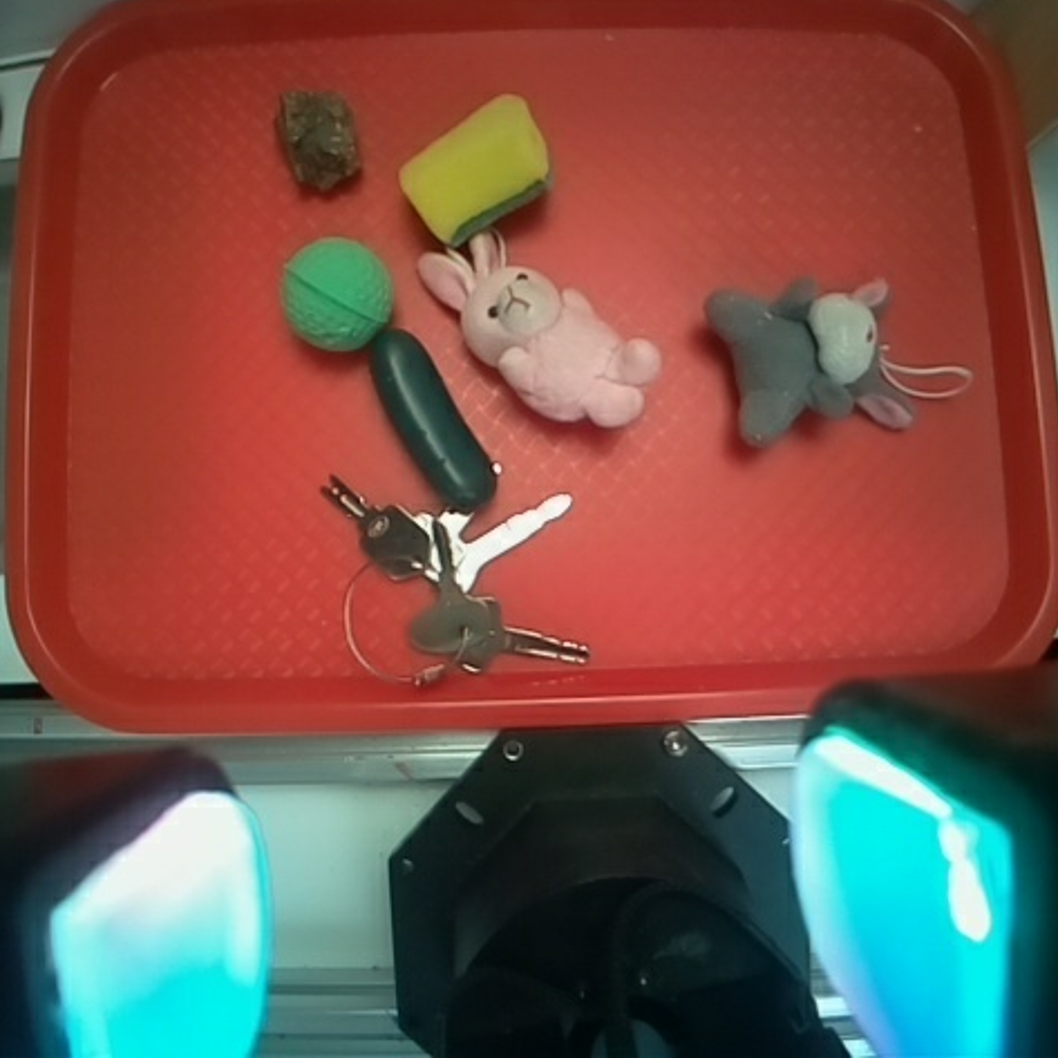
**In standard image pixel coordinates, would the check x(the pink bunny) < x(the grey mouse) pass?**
yes

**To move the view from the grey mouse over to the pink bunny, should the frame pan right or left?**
left

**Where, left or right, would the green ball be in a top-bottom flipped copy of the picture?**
left

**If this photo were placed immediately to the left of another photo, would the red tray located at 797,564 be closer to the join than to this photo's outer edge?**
yes

